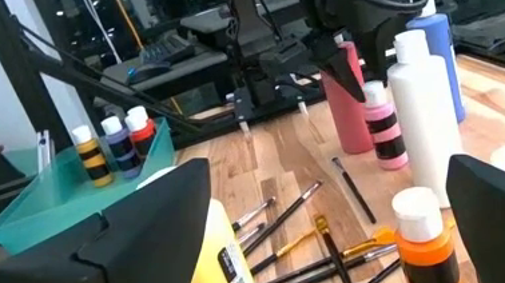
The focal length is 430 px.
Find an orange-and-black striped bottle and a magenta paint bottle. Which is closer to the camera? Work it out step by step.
Orange-and-black striped bottle: pixel (425, 238), depth ~ 24.8 cm
Magenta paint bottle: pixel (381, 116), depth ~ 47.0 cm
Comparison: 24.8 < 47.0
Answer: orange-and-black striped bottle
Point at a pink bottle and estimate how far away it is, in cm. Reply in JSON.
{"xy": [354, 135], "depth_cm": 54.4}
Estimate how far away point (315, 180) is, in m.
0.517
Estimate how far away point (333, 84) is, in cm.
52.9
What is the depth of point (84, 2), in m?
3.303
